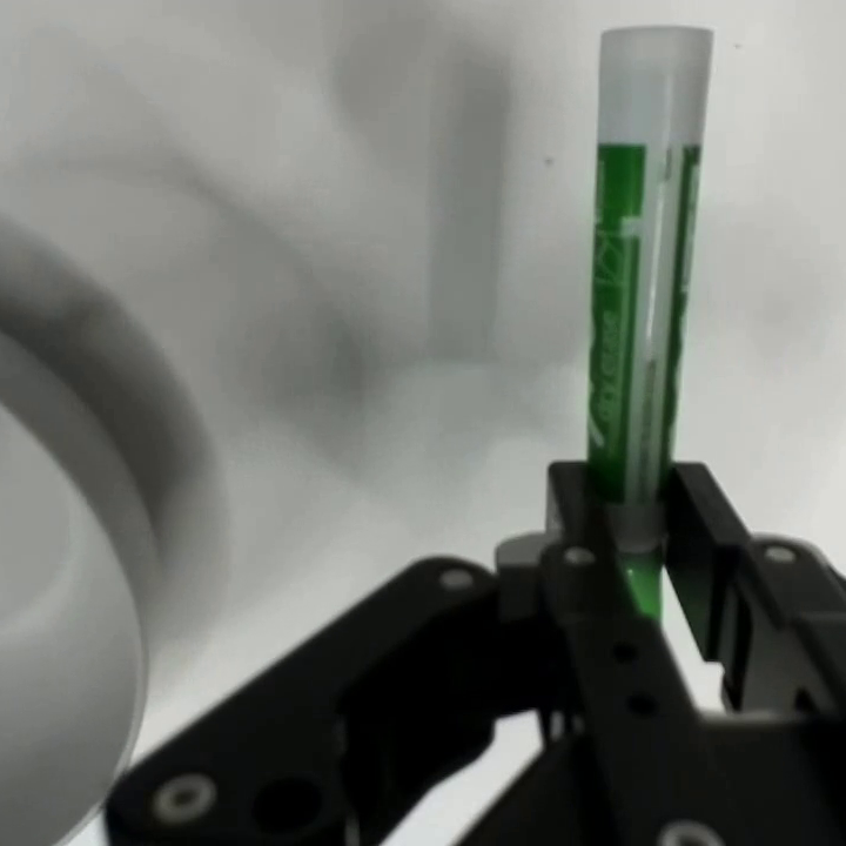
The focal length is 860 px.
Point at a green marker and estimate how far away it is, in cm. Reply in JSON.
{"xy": [653, 56], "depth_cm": 13.3}
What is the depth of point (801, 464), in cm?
26.4
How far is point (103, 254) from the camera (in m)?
0.232
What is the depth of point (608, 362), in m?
0.153
